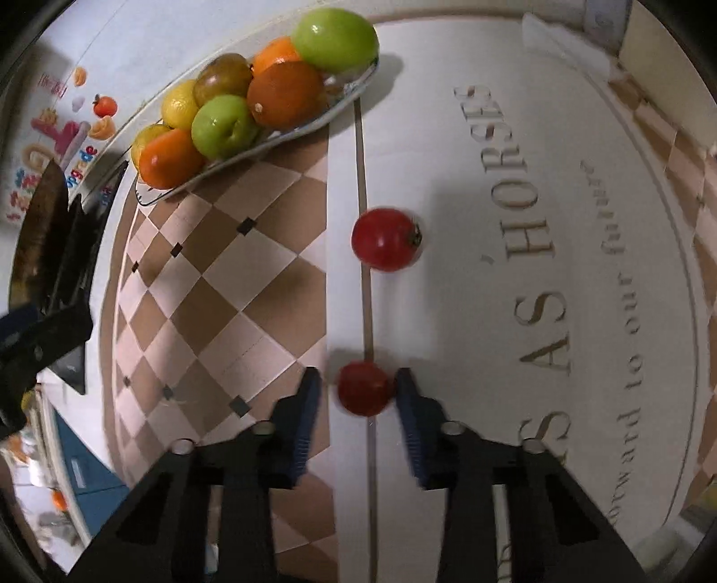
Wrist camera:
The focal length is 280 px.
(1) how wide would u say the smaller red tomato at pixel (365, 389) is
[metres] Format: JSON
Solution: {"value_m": 0.027}
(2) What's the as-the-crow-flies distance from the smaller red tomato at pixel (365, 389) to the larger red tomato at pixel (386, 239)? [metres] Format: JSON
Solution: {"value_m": 0.067}
